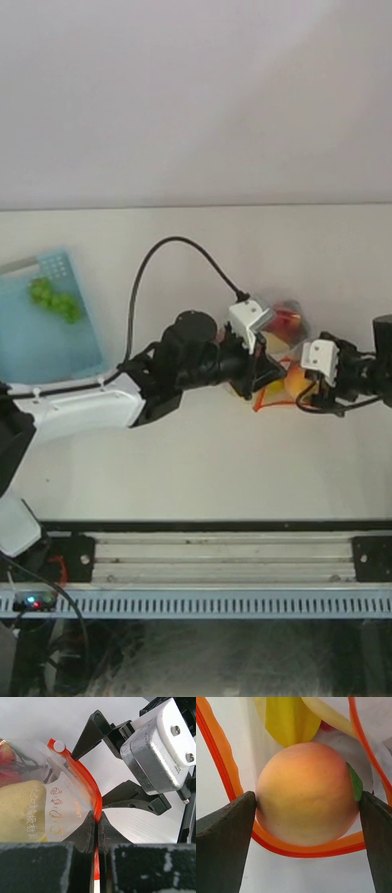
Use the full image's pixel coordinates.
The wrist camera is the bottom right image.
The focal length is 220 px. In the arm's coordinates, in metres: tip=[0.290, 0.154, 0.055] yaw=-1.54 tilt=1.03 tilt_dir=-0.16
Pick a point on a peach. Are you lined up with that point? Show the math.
Peach: at (307, 791)
Spot straight below the gripper: (307, 795)
Error right in the picture: about -0.007 m
Error up in the picture: about 0.002 m
Picture right, in the arm's axes = (cos(yaw), sin(yaw)) = (cos(-1.54), sin(-1.54)) = (0.031, -1.000)
Picture up, in the arm's axes = (-sin(yaw), cos(yaw)) = (1.000, 0.031)
Move = error right * picture right + error up * picture up = -0.007 * (0.031, -1.000) + 0.002 * (1.000, 0.031) = (0.002, 0.007) m
Target = tip + move = (0.290, 0.154) + (0.002, 0.007) = (0.292, 0.161) m
Length of the move = sqrt(0.002^2 + 0.007^2) = 0.007 m
Lined up (within 0.02 m)? 0.007 < 0.02, so yes
